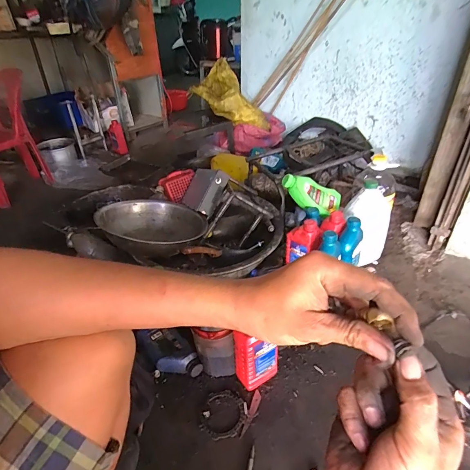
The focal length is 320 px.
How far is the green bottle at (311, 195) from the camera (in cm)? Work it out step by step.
Endpoints: (281, 181), (338, 208)
Actual span ≈ 23.1 cm
Apparent span = √((338 − 281)² + (208 − 181)²) = 63 px
Distance = focal length × actual span / apparent span = 320 × 23.1 / 63 = 117.3 cm
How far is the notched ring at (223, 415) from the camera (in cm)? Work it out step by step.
Endpoints: (223, 390), (223, 439)
Actual span ≈ 11.9 cm
Apparent span = 439 − 390 = 49 px
Distance = focal length × actual span / apparent span = 320 × 11.9 / 49 = 77.7 cm
